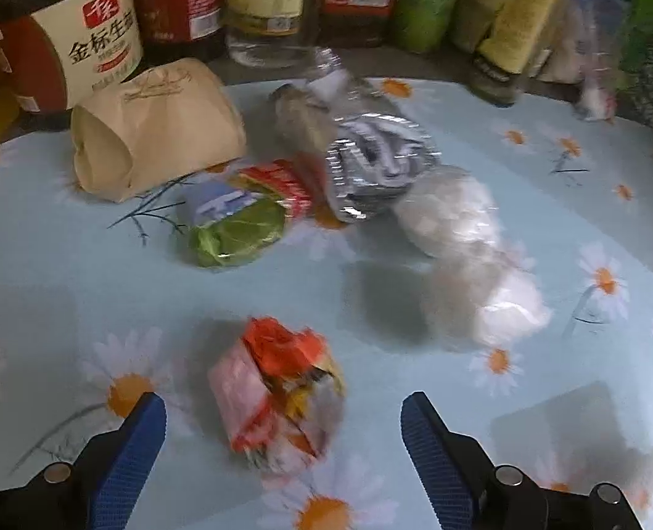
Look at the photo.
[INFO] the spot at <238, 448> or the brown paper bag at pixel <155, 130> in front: the spot at <238, 448>
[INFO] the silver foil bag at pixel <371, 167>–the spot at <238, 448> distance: 13.0 centimeters
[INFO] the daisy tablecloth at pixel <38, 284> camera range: 15.4 centimeters
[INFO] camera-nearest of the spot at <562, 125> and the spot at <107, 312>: the spot at <107, 312>
